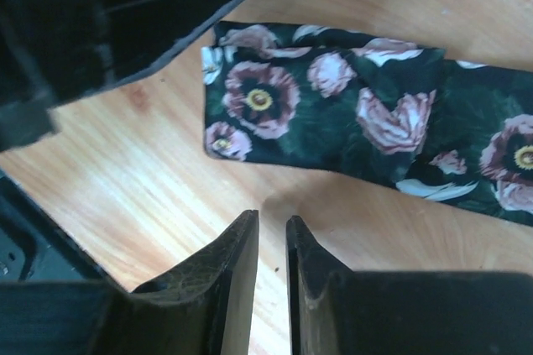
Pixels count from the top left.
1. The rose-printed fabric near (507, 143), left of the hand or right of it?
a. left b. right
b
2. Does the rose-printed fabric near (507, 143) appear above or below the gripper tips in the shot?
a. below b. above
b
